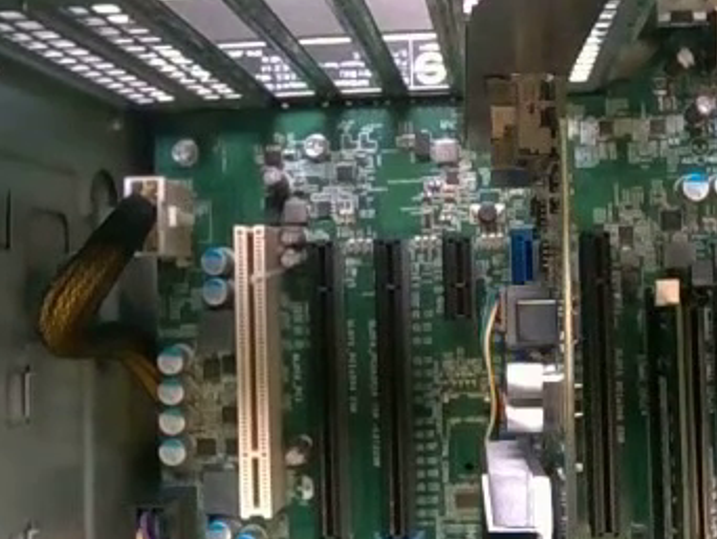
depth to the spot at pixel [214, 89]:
24.2 centimetres
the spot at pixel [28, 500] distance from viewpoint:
21.3 centimetres
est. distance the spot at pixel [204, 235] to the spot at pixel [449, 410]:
9.4 centimetres
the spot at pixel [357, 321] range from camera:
25.7 centimetres
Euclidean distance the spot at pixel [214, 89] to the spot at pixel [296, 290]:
6.5 centimetres
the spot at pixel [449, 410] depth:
25.2 centimetres
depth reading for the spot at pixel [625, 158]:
24.4 centimetres
